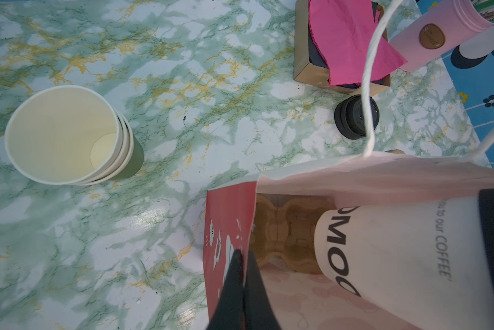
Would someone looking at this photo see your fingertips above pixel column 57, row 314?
yes
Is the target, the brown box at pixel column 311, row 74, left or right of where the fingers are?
right
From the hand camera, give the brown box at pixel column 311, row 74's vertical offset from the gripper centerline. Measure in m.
up by 0.05 m
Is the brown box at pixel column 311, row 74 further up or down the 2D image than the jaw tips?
up
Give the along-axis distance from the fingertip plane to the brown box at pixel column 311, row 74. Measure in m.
about 0.35 m
